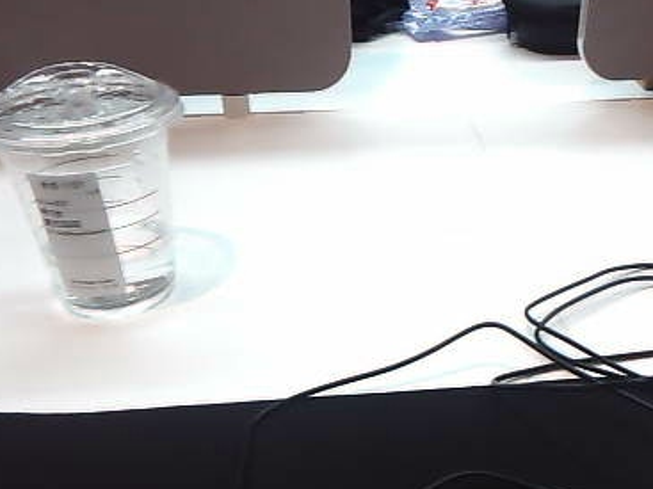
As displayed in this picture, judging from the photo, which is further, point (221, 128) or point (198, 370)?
point (221, 128)

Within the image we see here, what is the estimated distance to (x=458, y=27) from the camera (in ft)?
3.11

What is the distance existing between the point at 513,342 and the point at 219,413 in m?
0.14

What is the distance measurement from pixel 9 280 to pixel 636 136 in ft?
1.54

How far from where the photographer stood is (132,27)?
0.69 metres

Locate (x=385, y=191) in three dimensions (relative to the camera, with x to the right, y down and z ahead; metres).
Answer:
(0.041, -0.038, 0.570)

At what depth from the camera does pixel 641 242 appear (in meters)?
0.48

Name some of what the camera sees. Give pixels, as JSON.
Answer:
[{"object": "thin black cable", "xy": [646, 376]}]

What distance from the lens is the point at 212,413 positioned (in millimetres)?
354

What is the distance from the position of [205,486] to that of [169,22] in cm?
46.4

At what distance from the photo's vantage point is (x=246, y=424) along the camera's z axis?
0.35 m

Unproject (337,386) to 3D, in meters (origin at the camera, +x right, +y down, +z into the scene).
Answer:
(0.005, 0.065, 0.370)

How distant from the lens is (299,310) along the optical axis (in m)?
0.43

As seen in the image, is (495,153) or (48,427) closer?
(48,427)

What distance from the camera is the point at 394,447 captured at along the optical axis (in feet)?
1.06

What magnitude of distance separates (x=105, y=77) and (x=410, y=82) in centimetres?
42.1

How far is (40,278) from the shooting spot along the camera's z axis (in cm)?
48.5

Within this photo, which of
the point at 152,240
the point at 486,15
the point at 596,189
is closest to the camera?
the point at 152,240
